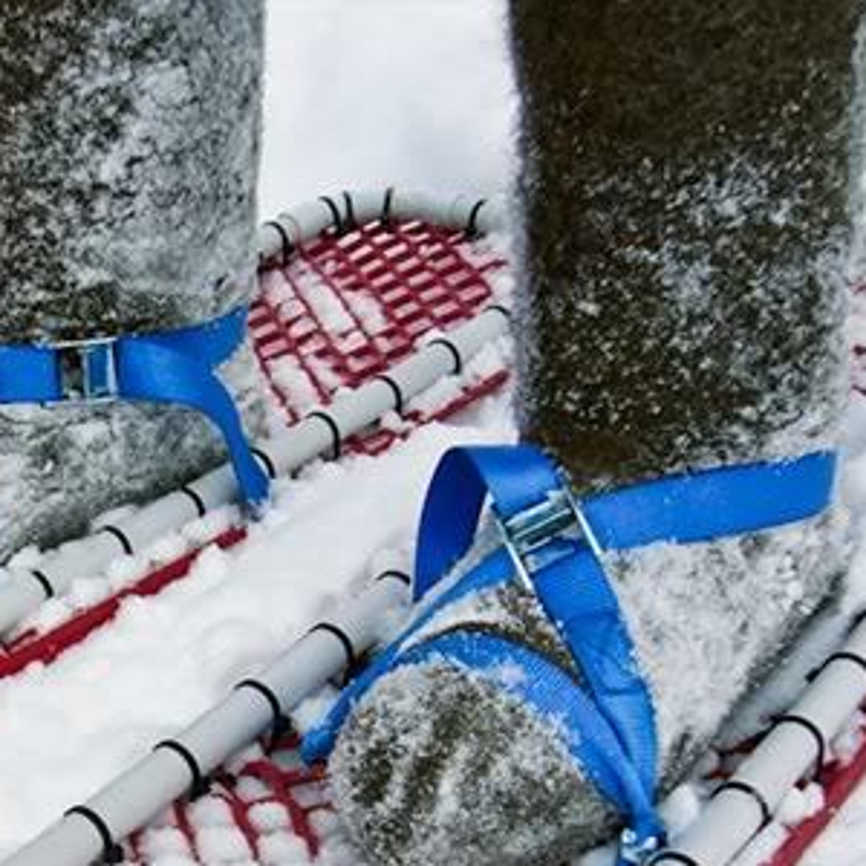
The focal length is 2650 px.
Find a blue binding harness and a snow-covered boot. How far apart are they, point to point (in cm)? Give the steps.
Blue binding harness: at (575, 598), depth ≈ 106.4 cm
Snow-covered boot: at (630, 428), depth ≈ 105.8 cm
Difference in the image plane ≈ 7.1 cm
Depth difference = 106.4 - 105.8 = 0.6 cm
Distance = √(difference in the image plane² + depth difference²) = √(7.1² + 0.6²) = 7.1 cm
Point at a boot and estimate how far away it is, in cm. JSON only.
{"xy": [44, 261], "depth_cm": 123.6}
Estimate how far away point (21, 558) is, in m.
1.314
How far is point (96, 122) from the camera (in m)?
1.190
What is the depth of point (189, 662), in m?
1.253
